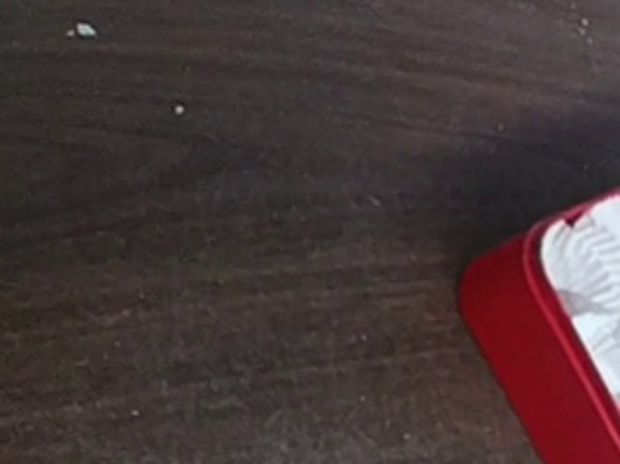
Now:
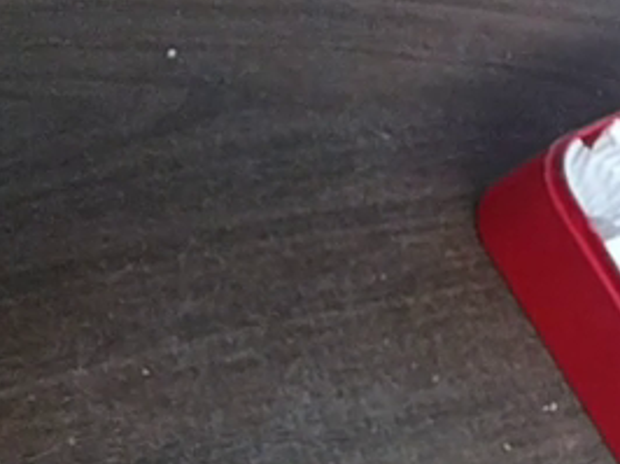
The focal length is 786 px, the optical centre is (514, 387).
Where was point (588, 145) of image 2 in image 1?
[570, 225]
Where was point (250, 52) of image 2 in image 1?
[253, 113]
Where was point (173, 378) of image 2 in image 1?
[161, 420]
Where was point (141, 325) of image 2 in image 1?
[133, 368]
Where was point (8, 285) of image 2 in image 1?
[12, 321]
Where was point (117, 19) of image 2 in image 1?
[130, 73]
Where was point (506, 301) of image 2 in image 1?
[480, 367]
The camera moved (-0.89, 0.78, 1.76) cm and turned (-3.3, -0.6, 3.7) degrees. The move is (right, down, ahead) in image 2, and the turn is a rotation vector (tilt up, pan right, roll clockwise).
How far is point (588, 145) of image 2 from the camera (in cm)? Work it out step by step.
Same point in image 1: (570, 225)
Lens distortion: too large to triangulate
Depth ≈ 32.1 cm
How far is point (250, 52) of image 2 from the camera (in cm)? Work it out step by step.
Same point in image 1: (253, 113)
Lens distortion: too large to triangulate
Depth ≈ 27.9 cm
